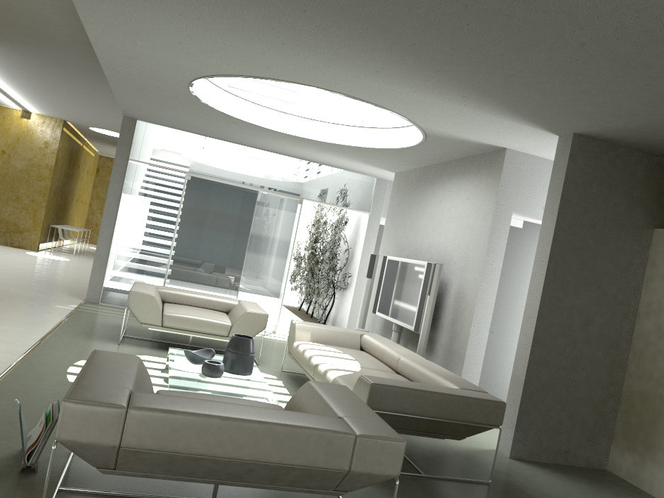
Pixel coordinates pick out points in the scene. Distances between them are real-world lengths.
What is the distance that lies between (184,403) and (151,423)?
183 millimetres

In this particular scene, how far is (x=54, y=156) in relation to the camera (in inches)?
603

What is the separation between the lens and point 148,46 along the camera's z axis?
509 cm

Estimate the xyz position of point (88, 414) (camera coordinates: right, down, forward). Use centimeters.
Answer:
(-96, 65, 246)

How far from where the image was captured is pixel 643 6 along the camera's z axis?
2786 millimetres

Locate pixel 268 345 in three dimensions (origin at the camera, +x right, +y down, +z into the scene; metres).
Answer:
(-0.84, 1.27, 8.20)

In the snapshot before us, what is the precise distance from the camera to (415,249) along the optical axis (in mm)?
7793

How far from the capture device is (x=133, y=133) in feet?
29.5

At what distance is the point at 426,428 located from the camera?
4.27 metres

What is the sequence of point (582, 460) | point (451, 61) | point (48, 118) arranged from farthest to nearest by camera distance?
point (48, 118) → point (582, 460) → point (451, 61)

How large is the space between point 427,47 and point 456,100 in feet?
3.54

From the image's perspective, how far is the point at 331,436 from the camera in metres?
2.72

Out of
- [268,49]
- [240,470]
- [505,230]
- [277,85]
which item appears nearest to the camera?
[240,470]

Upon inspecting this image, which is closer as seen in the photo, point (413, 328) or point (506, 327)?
point (506, 327)

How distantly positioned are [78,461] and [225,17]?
9.17ft

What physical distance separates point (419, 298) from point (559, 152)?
2304 millimetres

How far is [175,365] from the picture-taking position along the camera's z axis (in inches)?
200

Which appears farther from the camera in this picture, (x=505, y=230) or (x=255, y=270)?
(x=255, y=270)

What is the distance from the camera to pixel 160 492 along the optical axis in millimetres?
3121

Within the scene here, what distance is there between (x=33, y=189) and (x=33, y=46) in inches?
301

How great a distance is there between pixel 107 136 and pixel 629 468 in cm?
1544

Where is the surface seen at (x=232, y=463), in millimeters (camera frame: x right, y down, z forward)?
(-421, 913, 2648)

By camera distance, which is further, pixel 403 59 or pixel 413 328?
pixel 413 328
